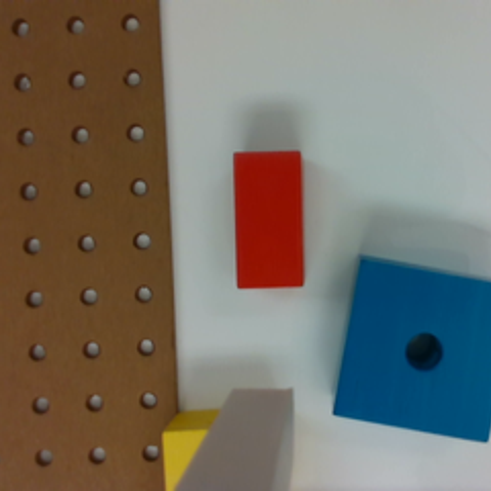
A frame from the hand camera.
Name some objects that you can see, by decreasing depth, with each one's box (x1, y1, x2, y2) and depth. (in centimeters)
1. yellow block: [162, 409, 219, 491], 27.1 cm
2. red rectangular block: [235, 151, 305, 288], 26.6 cm

